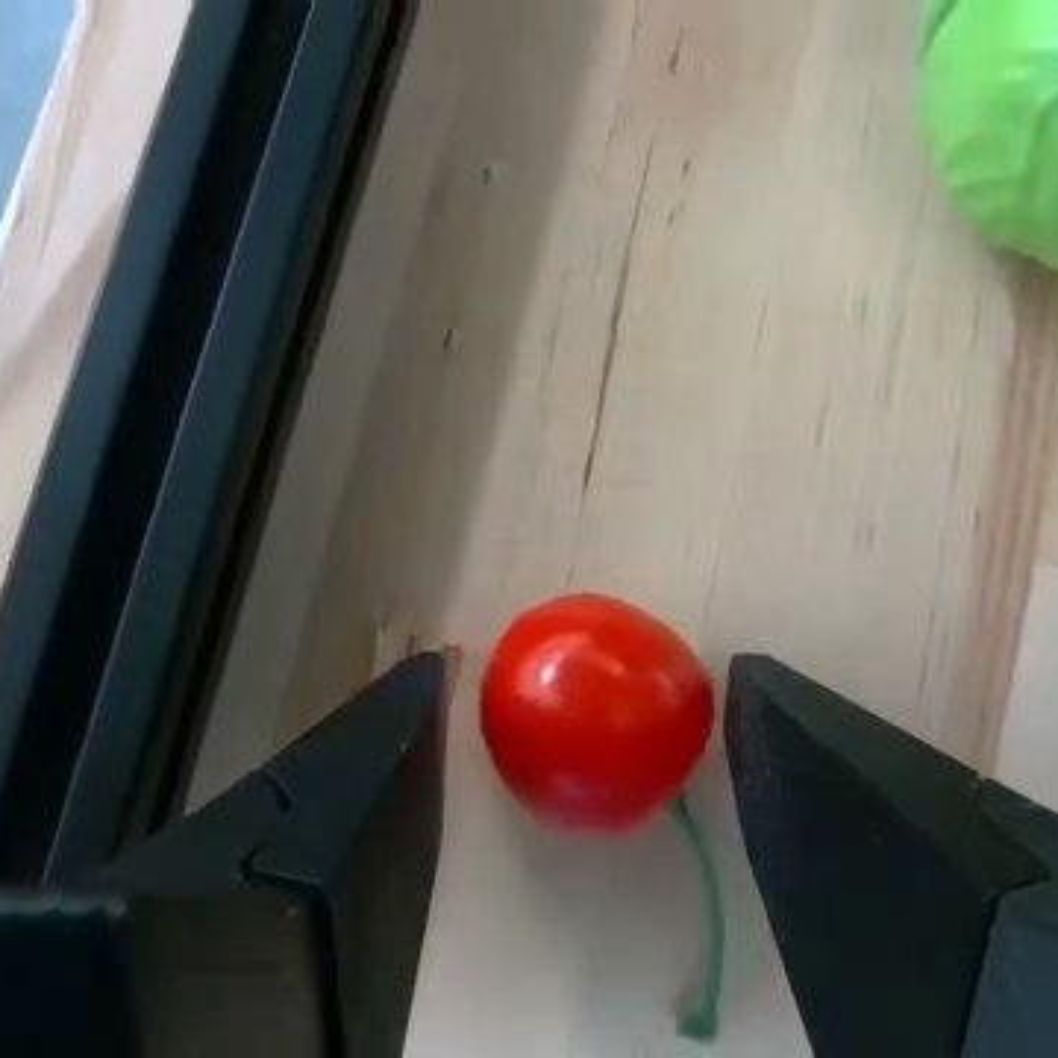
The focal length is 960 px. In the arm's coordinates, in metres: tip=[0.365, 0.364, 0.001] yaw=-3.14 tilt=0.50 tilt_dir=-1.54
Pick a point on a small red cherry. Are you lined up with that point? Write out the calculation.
Small red cherry: pixel (595, 709)
Going straight down, the gripper lands at: (607, 704)
Offset right in the picture ≈ -0.002 m
Offset up in the picture ≈ 0.000 m
Picture right, in the arm's axes = (cos(yaw), sin(yaw)) = (cos(-3.14), sin(-3.14)) = (-1.000, -0.002)
Picture up, in the arm's axes = (-sin(yaw), cos(yaw)) = (0.002, -1.000)
Move = offset right × picture right + offset up × picture up = -0.002 × (-1.000, -0.002) + 0.000 × (0.002, -1.000) = (0.002, 0.000) m
Target = tip + move = (0.365, 0.364) + (0.002, 0.000) = (0.367, 0.364) m
Distance to move = √(0.002² + 0.000²) = 0.002 m
Lined up (within 0.02 m)? 0.002 < 0.02, so yes
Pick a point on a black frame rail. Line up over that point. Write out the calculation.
Black frame rail: pixel (160, 442)
Going straight down, the gripper lands at: (607, 704)
Offset right in the picture ≈ -0.048 m
Offset up in the picture ≈ 0.027 m
Picture right, in the arm's axes = (cos(yaw), sin(yaw)) = (cos(-3.14), sin(-3.14)) = (-1.000, -0.002)
Picture up, in the arm's axes = (-sin(yaw), cos(yaw)) = (0.002, -1.000)
Move = offset right × picture right + offset up × picture up = -0.048 × (-1.000, -0.002) + 0.027 × (0.002, -1.000) = (0.048, -0.027) m
Target = tip + move = (0.365, 0.364) + (0.048, -0.027) = (0.413, 0.337) m
Distance to move = √(0.048² + (-0.027)²) = 0.055 m
Lined up before moving (within 0.02 m)? 0.055 ≥ 0.02, so no
